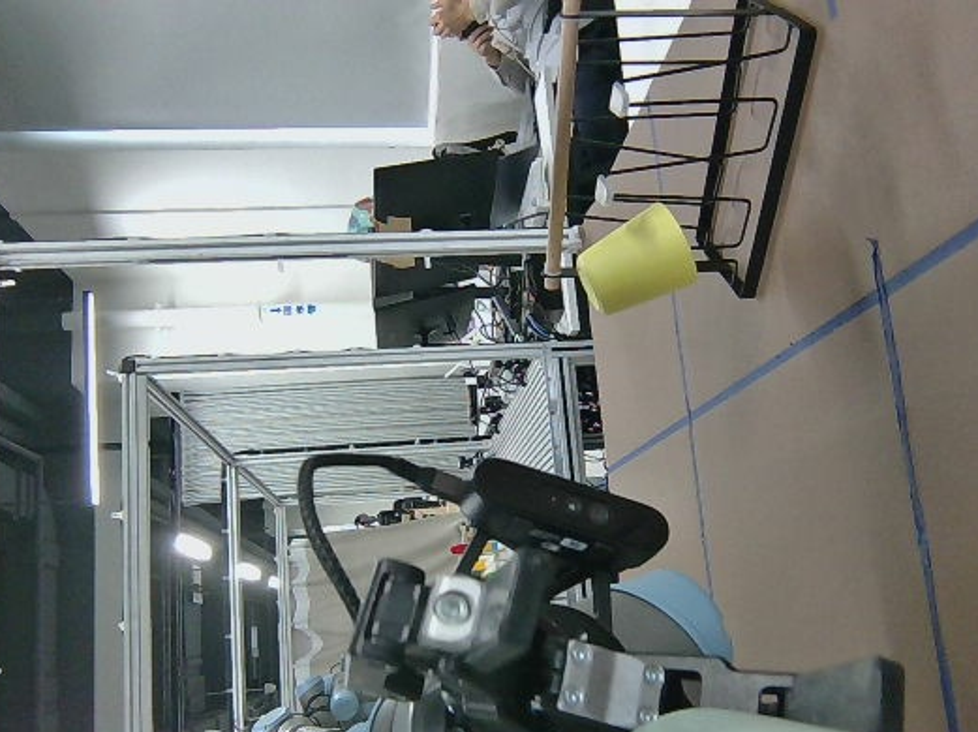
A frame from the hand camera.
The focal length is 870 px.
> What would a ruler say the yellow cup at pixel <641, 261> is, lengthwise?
The physical length of the yellow cup at pixel <641, 261> comes to roughly 9.2 cm.
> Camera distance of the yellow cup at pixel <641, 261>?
The depth of the yellow cup at pixel <641, 261> is 72.2 cm.
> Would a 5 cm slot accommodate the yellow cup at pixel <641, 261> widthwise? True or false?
false
